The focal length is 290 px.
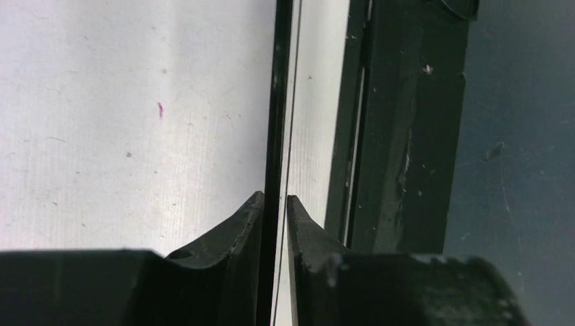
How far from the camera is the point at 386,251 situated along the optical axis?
375 millimetres

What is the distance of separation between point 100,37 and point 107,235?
202 millimetres

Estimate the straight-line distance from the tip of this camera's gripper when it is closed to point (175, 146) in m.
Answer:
0.202

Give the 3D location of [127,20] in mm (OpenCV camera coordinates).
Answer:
(-159, -146, 291)

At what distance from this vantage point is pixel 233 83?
318mm

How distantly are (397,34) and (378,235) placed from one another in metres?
0.246

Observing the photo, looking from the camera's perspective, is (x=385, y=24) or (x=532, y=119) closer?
(x=385, y=24)

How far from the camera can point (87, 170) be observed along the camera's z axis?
0.297 metres

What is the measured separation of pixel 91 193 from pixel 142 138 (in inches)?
3.02

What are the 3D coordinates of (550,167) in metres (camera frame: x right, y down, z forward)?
(0.379, 0.001, 0.416)

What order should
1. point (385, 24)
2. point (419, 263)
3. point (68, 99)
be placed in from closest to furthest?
point (419, 263) < point (68, 99) < point (385, 24)

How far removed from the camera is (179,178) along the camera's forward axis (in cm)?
31.6

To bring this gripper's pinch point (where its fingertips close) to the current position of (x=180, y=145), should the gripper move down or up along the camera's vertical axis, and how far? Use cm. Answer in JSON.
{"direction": "up", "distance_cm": 4.0}

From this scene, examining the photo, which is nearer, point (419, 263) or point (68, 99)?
point (419, 263)

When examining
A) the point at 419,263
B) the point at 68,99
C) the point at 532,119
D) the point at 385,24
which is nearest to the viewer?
the point at 419,263

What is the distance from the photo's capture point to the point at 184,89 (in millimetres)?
309

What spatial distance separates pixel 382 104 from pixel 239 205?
0.208 m

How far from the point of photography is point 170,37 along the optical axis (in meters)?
0.301

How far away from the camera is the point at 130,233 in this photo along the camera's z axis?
312 millimetres

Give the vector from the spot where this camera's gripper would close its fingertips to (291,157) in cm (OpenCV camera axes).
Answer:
(1.1, -2.7, 19.1)

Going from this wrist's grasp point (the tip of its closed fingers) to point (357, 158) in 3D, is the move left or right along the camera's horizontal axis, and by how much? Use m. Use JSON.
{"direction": "right", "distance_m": 0.092}

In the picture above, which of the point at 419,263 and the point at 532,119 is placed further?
the point at 532,119

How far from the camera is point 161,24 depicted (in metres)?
0.298

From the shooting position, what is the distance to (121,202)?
0.307 meters

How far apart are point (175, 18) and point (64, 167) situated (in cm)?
18.8

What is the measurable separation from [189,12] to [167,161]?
0.157 m

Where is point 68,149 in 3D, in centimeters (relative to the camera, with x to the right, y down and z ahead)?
(-21.8, -1.7, 29.2)
